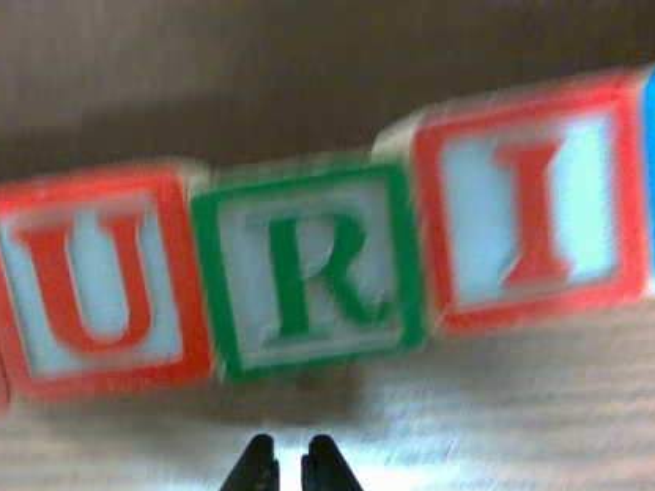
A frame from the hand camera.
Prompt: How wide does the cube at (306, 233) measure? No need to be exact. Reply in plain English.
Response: Approximately 1 inch.

